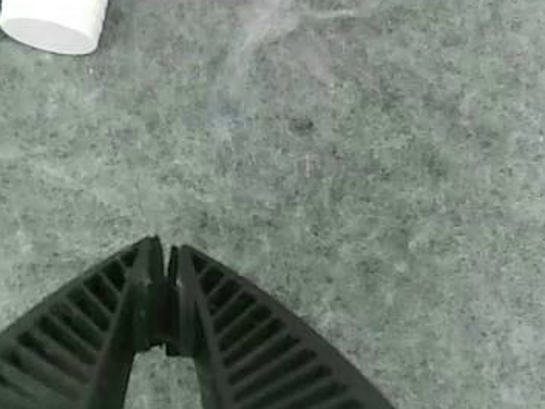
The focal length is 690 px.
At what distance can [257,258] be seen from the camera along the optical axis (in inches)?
5.89

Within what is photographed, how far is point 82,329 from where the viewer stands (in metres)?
0.109

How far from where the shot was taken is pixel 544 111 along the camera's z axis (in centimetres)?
17.1

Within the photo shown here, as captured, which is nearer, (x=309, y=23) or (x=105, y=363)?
(x=105, y=363)

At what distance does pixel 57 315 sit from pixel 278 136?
0.065 meters

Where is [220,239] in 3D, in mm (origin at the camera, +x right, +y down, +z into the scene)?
(-11, 8, 148)

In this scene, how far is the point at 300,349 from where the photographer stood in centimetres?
10.3

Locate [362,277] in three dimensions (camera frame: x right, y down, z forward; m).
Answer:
(0.019, 0.016, 0.155)

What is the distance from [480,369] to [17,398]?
105 mm

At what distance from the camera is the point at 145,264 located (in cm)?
12.3

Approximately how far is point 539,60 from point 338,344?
0.084m

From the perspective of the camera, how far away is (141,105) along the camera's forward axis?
147 mm

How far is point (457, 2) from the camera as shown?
6.64 inches

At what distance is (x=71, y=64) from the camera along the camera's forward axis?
0.472ft

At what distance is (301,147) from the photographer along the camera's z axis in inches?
6.10

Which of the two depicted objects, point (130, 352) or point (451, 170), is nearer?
point (130, 352)

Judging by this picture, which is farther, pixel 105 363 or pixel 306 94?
pixel 306 94

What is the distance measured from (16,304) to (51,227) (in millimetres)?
16

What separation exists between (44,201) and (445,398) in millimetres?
95

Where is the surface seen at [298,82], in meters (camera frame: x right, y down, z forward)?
(0.006, -0.028, 0.156)

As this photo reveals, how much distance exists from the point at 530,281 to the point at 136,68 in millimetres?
101
